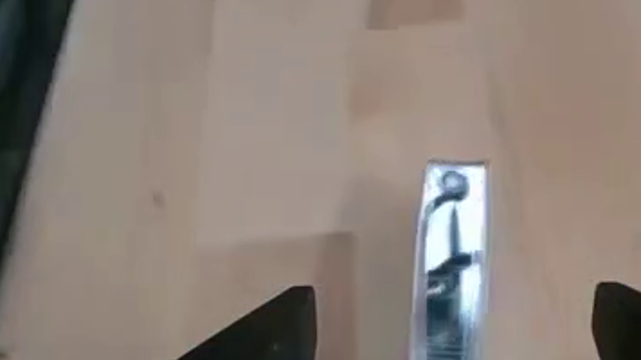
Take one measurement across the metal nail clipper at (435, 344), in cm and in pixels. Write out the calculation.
Actual size ~ 1.4 cm
Edge pixels: (411, 343), (478, 347)
Size in the image = sqrt((478 - 411)**2 + (347 - 343)**2) = 67 px
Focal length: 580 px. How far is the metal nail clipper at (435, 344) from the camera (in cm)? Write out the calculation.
Distance from the camera = focal length * actual size / size in the image = 580 * 1.4 / 67 = 12.1 cm
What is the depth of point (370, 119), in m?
0.168
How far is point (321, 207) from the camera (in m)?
0.155
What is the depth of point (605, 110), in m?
0.163
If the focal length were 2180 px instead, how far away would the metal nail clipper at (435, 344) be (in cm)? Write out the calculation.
Distance from the camera = focal length * actual size / size in the image = 2180 * 1.4 / 67 = 45.6 cm
